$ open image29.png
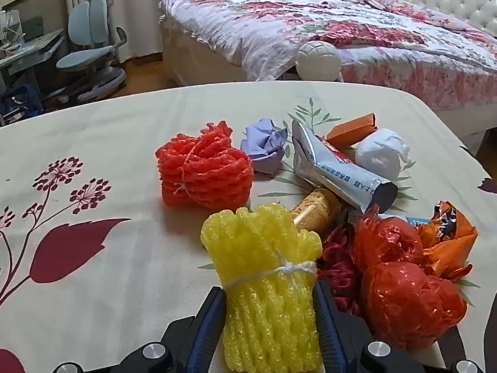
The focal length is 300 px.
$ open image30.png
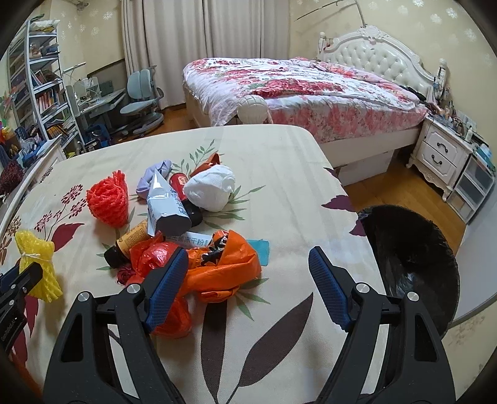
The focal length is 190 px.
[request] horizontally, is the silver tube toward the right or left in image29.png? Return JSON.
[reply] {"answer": "right"}
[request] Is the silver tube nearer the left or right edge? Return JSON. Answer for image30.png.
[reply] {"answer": "left"}
